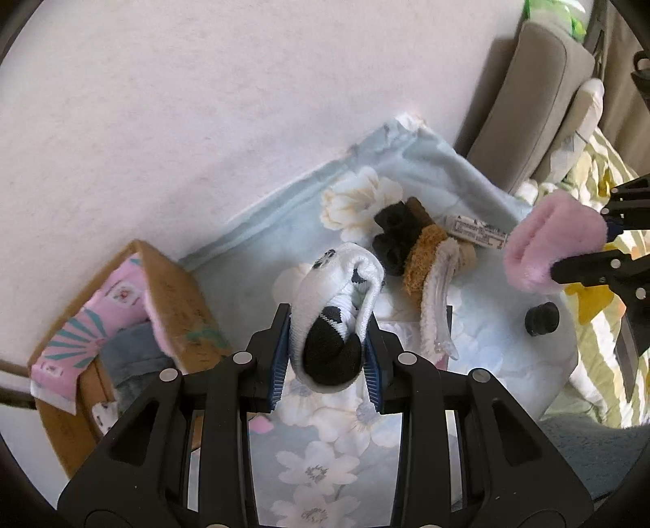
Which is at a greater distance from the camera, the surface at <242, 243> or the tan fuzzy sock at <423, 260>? The surface at <242, 243>.
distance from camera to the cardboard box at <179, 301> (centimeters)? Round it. 19 centimeters.
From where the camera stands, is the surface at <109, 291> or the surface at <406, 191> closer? The surface at <109, 291>.
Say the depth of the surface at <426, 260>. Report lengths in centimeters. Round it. 21 centimeters.
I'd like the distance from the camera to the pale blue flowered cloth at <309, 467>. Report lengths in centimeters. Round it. 18 centimeters.
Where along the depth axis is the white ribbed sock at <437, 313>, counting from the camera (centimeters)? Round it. 20 centimeters.
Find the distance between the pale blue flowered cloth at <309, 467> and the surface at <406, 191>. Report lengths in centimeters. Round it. 32 centimeters.
